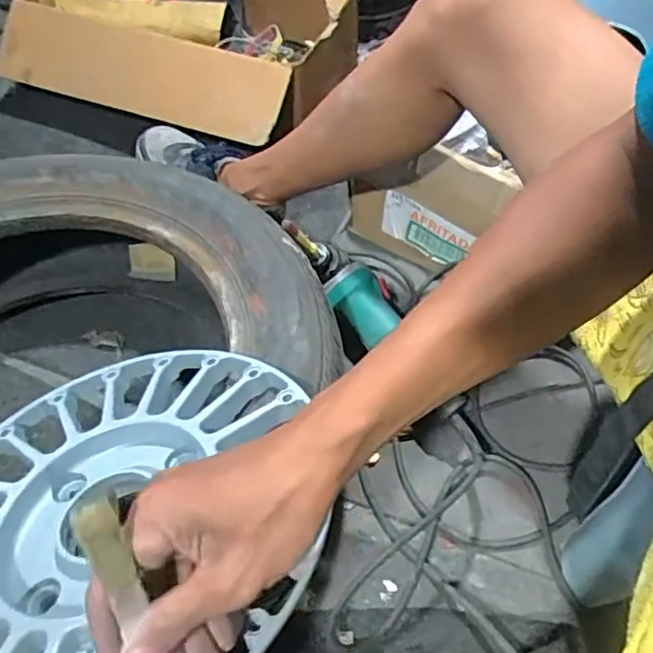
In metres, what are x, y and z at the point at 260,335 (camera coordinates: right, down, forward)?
(-0.059, 0.007, 0.578)

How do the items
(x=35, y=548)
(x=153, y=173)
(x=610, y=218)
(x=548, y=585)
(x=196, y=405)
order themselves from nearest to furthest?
(x=610, y=218)
(x=35, y=548)
(x=196, y=405)
(x=548, y=585)
(x=153, y=173)

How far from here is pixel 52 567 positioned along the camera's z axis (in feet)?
1.481

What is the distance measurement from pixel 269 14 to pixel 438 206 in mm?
613

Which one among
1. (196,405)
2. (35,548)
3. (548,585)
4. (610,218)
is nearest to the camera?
(610,218)

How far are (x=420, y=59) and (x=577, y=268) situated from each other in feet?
0.992

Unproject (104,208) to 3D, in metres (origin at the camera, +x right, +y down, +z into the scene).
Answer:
(-0.235, -0.128, 0.684)

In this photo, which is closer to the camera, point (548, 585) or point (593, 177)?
point (593, 177)

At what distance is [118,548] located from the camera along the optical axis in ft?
0.964

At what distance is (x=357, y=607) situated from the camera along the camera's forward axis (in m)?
0.594

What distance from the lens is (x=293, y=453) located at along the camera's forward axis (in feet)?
1.010

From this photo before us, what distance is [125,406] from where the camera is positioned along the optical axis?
1.829ft

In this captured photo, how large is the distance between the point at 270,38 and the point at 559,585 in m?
0.976

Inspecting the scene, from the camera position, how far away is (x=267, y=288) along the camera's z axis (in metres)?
0.595

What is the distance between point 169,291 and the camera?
79.4cm

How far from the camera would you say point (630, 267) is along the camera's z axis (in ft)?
1.097

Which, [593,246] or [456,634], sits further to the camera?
[456,634]

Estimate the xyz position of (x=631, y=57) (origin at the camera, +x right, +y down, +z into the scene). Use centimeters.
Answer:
(23.3, -20.6, 44.3)

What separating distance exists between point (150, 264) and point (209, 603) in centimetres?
61.4

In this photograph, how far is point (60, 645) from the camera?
0.384 meters

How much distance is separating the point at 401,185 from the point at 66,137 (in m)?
0.560

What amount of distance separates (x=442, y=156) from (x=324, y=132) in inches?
5.98

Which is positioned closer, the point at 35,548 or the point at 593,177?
the point at 593,177
